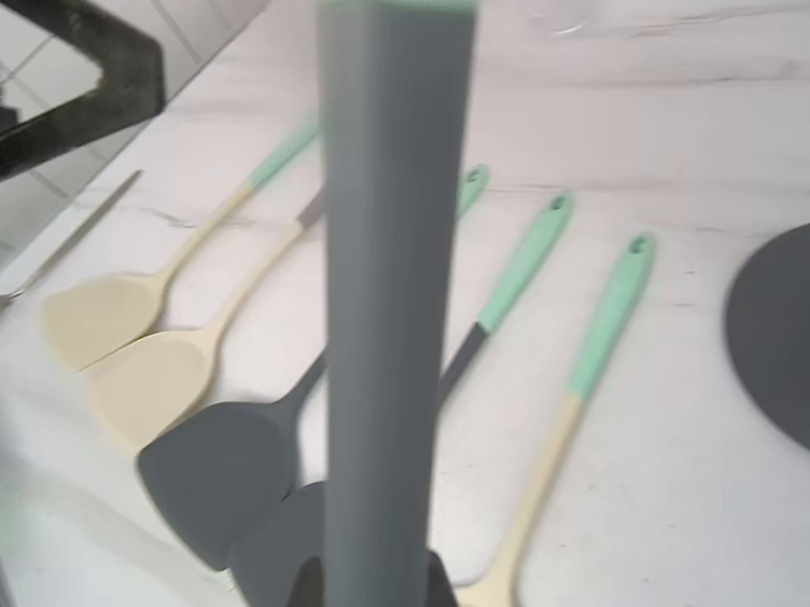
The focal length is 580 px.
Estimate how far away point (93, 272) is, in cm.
56.0
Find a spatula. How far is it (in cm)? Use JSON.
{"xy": [97, 314], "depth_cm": 49.4}
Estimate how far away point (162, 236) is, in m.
0.549
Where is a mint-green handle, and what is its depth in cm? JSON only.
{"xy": [629, 274], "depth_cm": 37.5}
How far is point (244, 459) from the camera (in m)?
0.394
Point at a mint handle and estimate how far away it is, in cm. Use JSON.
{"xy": [537, 242], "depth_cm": 40.9}
